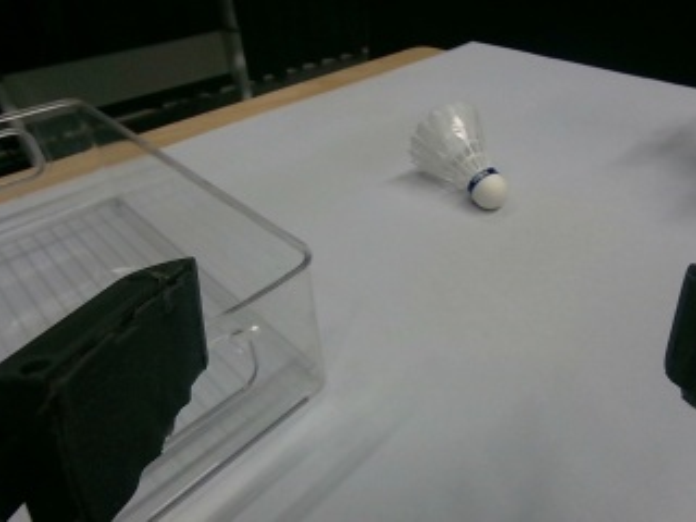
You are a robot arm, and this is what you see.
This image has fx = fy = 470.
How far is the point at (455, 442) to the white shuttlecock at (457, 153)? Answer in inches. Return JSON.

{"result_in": 8.4}

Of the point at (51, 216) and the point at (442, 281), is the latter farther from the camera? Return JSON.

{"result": false}

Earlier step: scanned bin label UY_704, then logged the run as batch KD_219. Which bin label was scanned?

UY_704

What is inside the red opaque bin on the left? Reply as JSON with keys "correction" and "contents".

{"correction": "The bin is clear, not red and opaque", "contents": "nothing visible"}

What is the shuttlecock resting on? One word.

Table

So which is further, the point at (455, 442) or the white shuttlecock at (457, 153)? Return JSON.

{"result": "white shuttlecock at (457, 153)"}

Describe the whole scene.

A white shuttlecock with a blue band lies on a white tabletop with a light wooden edge. A clear plastic bin stands on the left, and dark gripper fingers show at both sides. The background is dark.

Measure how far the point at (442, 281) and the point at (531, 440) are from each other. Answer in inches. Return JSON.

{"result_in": 4.3}

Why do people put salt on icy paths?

To melt the ice

